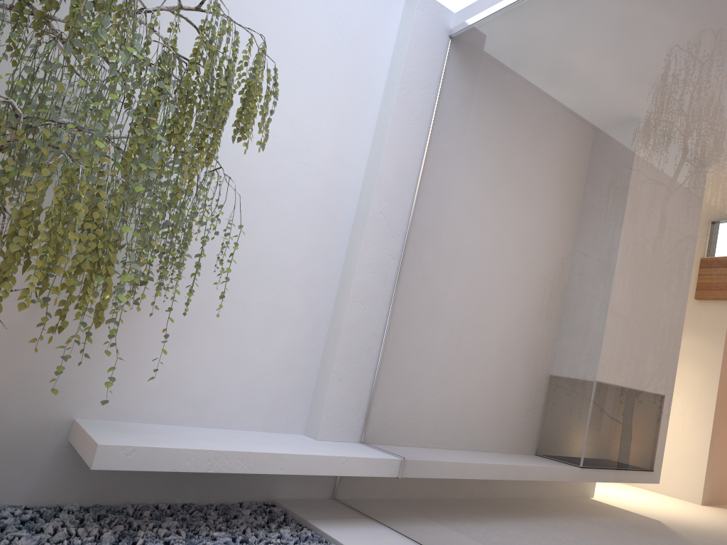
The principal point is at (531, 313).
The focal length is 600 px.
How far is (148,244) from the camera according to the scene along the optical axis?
2.44 metres

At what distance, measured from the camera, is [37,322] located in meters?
2.79

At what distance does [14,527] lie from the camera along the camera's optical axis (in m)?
2.48

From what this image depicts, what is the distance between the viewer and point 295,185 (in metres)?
3.60

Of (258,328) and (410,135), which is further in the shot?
(410,135)

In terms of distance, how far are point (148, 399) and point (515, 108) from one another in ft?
8.16

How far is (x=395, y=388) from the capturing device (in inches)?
142

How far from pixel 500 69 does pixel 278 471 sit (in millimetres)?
2543

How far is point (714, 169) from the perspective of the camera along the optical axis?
2355 millimetres

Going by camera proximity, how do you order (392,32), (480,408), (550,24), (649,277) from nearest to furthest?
(649,277), (480,408), (550,24), (392,32)

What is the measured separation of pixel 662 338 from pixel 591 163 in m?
0.99

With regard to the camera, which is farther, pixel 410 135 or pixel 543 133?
pixel 410 135

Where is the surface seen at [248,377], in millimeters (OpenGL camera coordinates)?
(-1627, -376, -3451)

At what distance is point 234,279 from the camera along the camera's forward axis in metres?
3.38

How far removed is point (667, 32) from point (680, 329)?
1.38 metres

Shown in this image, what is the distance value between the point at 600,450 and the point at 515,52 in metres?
2.39

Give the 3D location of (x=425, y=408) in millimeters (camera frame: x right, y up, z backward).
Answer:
(-584, -536, -3350)

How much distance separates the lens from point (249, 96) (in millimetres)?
2331

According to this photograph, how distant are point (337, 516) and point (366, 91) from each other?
2653 millimetres

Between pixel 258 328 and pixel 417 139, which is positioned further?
pixel 417 139

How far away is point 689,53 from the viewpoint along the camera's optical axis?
2577 millimetres

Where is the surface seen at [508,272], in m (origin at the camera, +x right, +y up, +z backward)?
(-0.12, 0.21, -3.10)

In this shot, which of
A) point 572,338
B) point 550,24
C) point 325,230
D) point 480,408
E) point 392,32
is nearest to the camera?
point 572,338
